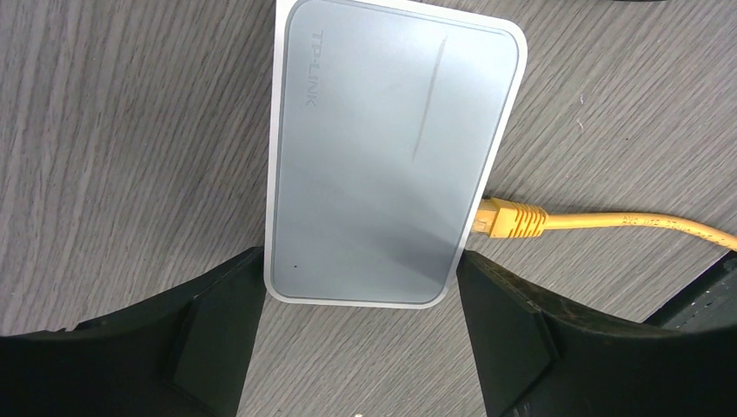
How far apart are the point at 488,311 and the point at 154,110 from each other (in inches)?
4.86

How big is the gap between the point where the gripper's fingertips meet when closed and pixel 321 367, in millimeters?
77

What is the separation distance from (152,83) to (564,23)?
134mm

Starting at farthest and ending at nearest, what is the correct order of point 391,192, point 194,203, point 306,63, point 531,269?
1. point 531,269
2. point 194,203
3. point 391,192
4. point 306,63

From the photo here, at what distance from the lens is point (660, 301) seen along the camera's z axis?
19.4 cm

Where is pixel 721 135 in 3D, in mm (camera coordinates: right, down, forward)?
(142, -29, 149)

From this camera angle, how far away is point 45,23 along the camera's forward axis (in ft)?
0.348

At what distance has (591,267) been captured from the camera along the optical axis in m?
0.177

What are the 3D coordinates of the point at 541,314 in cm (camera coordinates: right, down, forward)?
(3.7, 2.3, 8.0)

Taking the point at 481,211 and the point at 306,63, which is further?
the point at 481,211

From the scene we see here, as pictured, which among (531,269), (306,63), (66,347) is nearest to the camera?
(66,347)

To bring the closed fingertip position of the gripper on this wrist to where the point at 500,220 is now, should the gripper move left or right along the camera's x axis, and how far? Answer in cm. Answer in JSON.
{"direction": "right", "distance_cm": 5.2}

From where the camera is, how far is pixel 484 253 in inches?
6.50

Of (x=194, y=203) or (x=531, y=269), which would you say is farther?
(x=531, y=269)

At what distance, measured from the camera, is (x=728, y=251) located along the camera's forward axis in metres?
0.182

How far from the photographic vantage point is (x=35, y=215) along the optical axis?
0.134 metres

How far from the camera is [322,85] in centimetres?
10.1

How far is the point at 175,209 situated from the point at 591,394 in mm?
137

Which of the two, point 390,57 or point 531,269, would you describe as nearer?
point 390,57

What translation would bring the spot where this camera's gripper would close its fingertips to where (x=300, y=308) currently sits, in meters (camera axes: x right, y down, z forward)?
(-0.028, 0.027, 0.020)

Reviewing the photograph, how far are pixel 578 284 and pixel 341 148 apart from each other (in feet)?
0.466

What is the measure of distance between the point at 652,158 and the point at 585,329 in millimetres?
121

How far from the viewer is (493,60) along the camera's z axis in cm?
10.2

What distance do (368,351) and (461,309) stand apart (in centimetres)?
5.1

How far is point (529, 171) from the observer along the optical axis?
0.147 m

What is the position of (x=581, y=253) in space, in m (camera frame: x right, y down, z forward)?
(0.098, 0.020, 0.171)

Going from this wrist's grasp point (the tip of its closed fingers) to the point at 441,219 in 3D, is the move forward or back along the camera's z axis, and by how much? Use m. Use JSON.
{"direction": "back", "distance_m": 0.024}
